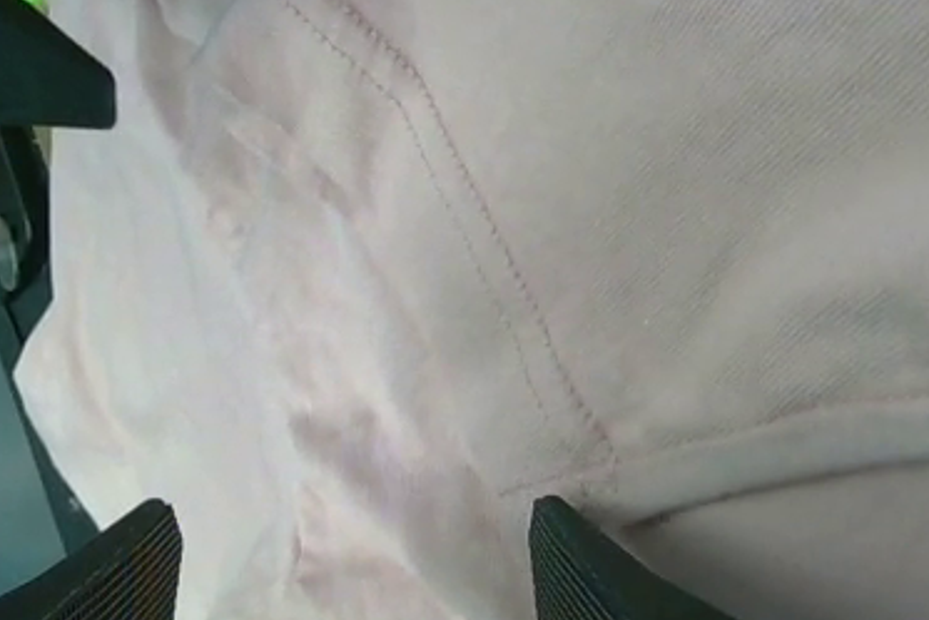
How far is the cloth near [676, 158] laterally from where the fingertips are (millimetres)?
=> Right by 42 mm.
How far must the end effector move forward until its tips are level with the cloth near [676, 158] (millimetres)?
=> 21 mm.
